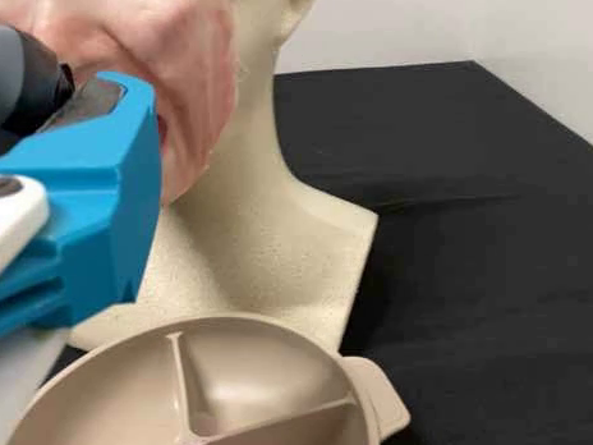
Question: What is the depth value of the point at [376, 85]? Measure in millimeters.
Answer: About 921 millimeters

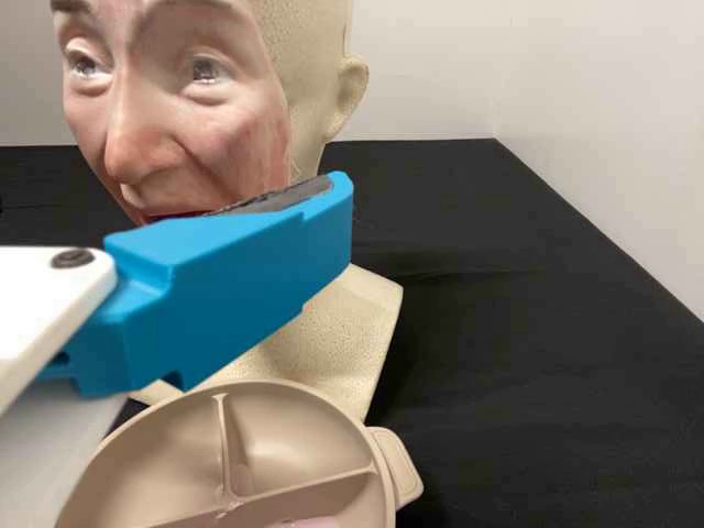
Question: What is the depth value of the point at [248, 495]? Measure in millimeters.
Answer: About 290 millimeters

